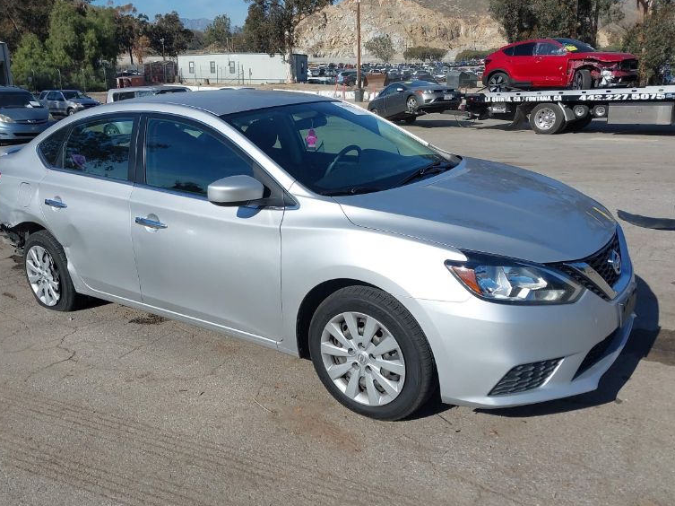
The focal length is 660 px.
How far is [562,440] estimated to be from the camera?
3.39m

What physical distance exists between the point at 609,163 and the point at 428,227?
10402 mm

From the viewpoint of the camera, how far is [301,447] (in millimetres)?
3433

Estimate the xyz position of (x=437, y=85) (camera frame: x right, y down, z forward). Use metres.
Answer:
(3.39, -5.65, 22.46)

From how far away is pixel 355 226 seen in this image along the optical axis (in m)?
3.46

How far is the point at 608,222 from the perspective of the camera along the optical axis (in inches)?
158

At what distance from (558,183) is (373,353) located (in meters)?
2.01

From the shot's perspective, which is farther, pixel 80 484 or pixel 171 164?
pixel 171 164

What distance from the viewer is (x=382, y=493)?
3049mm

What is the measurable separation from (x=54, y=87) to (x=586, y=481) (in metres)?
53.0

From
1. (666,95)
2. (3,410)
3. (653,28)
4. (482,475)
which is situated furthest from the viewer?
(653,28)

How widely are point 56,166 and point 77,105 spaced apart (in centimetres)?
2602

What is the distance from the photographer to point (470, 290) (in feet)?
10.3

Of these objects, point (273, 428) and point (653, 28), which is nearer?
point (273, 428)

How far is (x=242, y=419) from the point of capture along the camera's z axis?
3722 mm

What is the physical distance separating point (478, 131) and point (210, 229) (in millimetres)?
18153

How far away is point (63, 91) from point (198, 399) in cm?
3037

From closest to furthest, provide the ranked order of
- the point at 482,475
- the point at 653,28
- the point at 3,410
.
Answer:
1. the point at 482,475
2. the point at 3,410
3. the point at 653,28

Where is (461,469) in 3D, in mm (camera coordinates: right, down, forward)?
(591, 1036, 3205)

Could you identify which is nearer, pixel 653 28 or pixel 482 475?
pixel 482 475

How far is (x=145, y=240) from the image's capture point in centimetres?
430

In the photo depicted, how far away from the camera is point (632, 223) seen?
7558 millimetres

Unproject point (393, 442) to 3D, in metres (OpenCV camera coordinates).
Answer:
(0.29, 0.97, 3.43)
